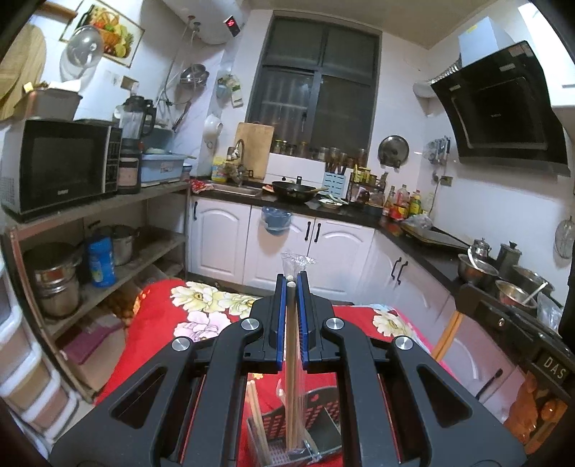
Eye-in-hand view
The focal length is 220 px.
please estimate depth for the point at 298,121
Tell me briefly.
188cm, roughly.

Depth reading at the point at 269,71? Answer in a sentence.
It's about 176cm away.

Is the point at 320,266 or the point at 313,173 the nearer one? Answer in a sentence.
That's the point at 320,266.

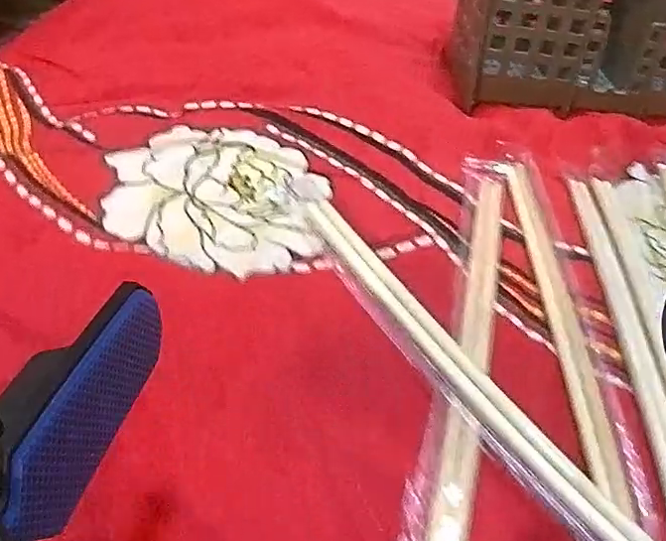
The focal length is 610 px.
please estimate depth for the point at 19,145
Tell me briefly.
26cm, roughly.

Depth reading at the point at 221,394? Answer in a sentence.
It's about 19cm away.

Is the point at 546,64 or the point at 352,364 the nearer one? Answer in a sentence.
That's the point at 352,364.

